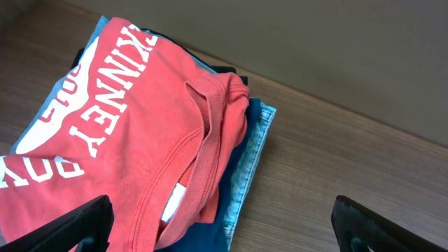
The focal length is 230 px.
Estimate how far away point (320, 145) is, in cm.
38.6
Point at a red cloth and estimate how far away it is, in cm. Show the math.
Location: (165, 124)
Edges: (40, 117), (216, 202)
Span in pixels = √((216 − 40)² + (202 − 117)²) = 195 px
Real span ≈ 20.0 cm
Depth = focal length × real span ÷ span in pixels = 230 × 20.0 ÷ 195 = 23.6 cm
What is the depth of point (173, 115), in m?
0.218
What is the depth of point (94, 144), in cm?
21.7
